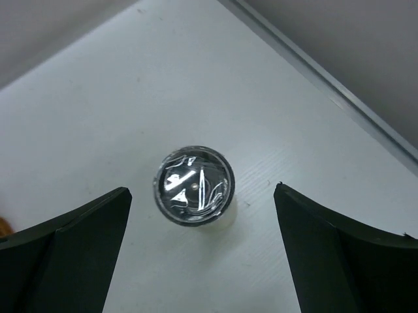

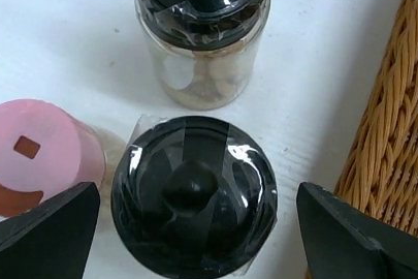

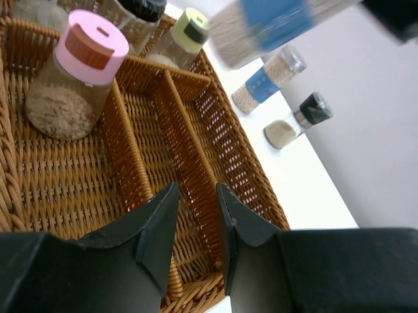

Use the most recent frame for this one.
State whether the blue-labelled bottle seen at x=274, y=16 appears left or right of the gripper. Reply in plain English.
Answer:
Right, no doubt.
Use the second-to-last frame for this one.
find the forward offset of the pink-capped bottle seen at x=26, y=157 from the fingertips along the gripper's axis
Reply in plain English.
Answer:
I'd say 1.1cm.
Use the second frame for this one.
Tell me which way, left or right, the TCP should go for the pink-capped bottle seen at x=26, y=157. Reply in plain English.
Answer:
Easy: left.
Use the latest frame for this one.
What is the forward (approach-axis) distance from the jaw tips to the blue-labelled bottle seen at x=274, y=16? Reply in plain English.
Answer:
The blue-labelled bottle seen at x=274, y=16 is 14.2cm ahead.
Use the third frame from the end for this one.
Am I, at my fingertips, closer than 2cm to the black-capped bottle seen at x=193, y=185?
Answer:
no
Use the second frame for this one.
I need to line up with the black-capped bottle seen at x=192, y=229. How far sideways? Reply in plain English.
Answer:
Should be 0.1cm left.
